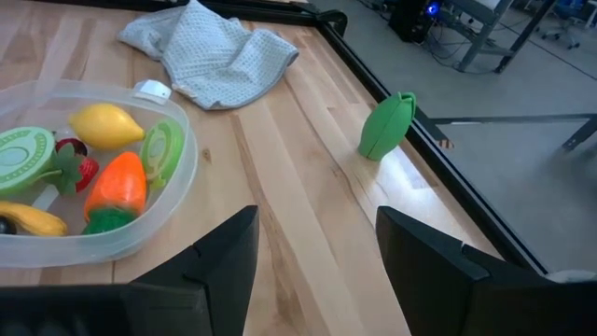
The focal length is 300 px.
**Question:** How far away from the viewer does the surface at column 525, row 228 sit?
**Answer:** 1741 millimeters

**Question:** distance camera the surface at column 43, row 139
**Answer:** 255 millimeters

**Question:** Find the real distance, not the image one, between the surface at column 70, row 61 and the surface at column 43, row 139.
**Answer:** 196 millimeters

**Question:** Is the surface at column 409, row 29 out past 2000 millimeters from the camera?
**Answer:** Yes

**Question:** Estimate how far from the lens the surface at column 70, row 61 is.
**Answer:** 393 millimeters

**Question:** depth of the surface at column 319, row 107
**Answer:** 449 millimeters

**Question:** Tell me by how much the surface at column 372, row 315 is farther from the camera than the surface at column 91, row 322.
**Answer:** 215 millimeters

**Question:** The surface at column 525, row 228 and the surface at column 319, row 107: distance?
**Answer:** 1872 millimeters

